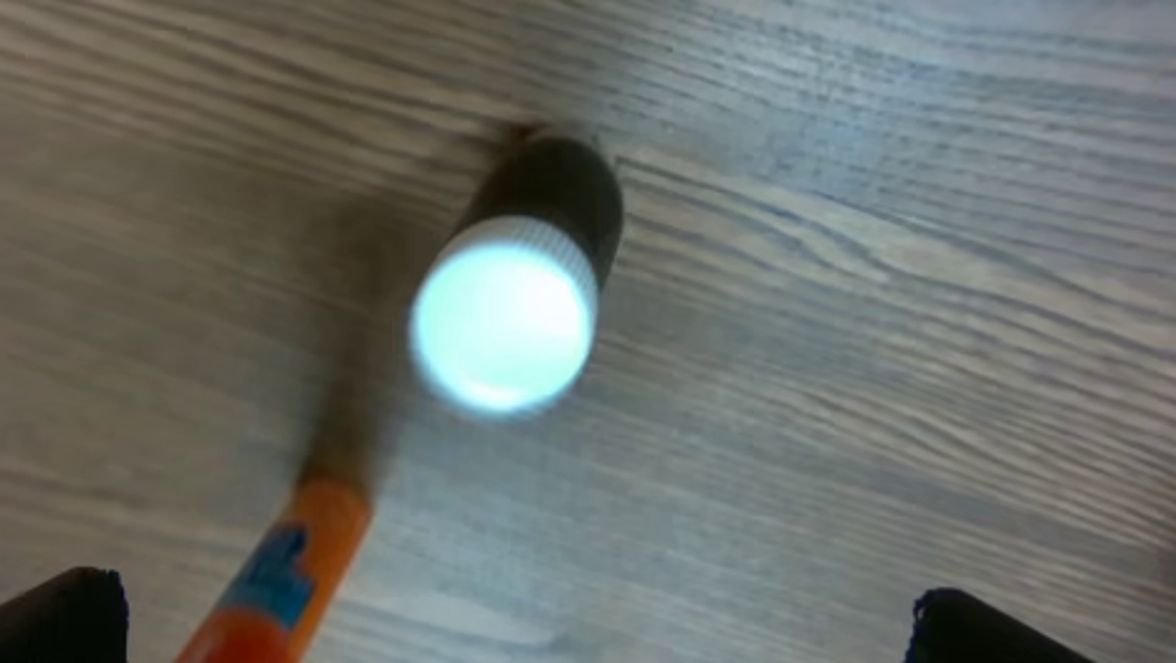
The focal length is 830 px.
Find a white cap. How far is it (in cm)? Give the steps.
Pixel: (502, 315)
Opposite edges: (462, 406), (552, 225)
Span in the image = √((552 - 462)² + (406 - 225)²) = 202 px
Physical span ≈ 3.4 cm
Depth = focal length × physical span / span in the image = 830 × 3.4 / 202 = 14.0 cm
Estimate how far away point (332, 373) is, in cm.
25.8
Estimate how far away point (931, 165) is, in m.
0.221
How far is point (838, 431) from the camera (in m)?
0.246
